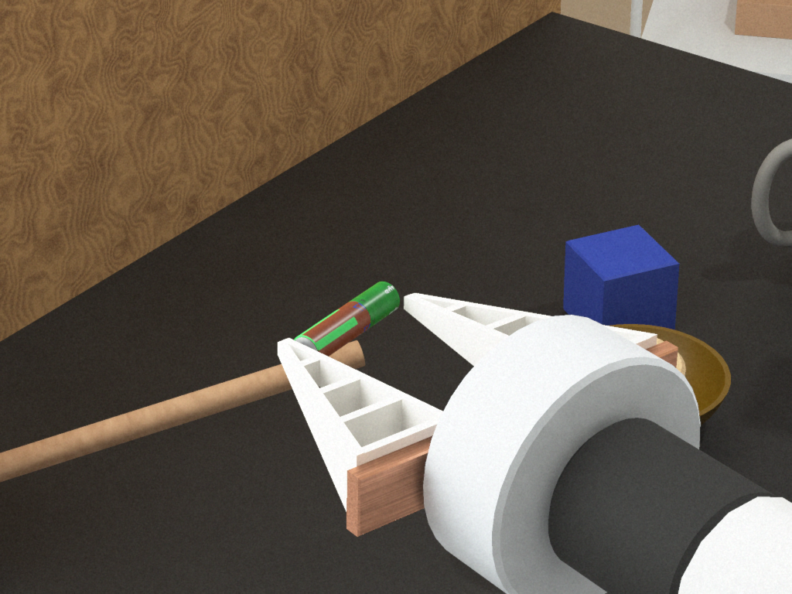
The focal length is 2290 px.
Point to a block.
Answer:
(621, 279)

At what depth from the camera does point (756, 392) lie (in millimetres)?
1281

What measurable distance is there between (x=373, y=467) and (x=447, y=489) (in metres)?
0.02

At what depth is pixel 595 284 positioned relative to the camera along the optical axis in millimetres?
1306

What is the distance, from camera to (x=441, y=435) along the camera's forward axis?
0.63 meters

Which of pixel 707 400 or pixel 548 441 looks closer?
pixel 548 441

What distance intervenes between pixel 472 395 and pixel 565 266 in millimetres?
722

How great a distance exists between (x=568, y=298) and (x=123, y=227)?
0.899ft

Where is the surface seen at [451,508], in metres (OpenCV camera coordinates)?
(0.015, 0.058, 0.625)

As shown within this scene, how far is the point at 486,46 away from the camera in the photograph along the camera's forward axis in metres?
1.66

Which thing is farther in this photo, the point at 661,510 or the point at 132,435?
the point at 132,435

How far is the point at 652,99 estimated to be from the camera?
1592mm

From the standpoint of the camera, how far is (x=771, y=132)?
5.080ft

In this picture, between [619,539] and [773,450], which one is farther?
[773,450]

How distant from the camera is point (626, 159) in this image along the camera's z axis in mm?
1517

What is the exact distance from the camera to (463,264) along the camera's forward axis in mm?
1402

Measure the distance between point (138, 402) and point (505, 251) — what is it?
0.27 m

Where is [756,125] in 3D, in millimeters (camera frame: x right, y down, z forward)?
(246, -117, 1557)
